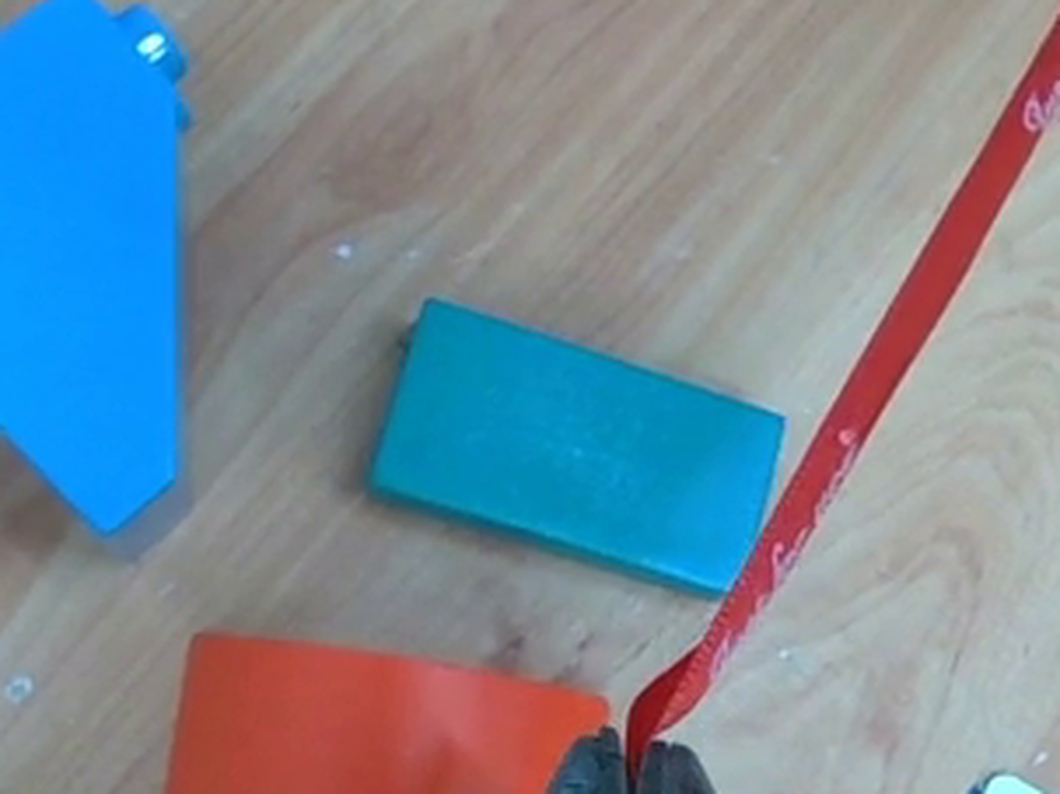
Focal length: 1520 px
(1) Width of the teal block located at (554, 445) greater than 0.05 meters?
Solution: no
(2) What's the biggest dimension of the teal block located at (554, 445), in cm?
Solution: ~4.9 centimeters
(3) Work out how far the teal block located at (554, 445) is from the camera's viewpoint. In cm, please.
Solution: ~19.0 centimeters
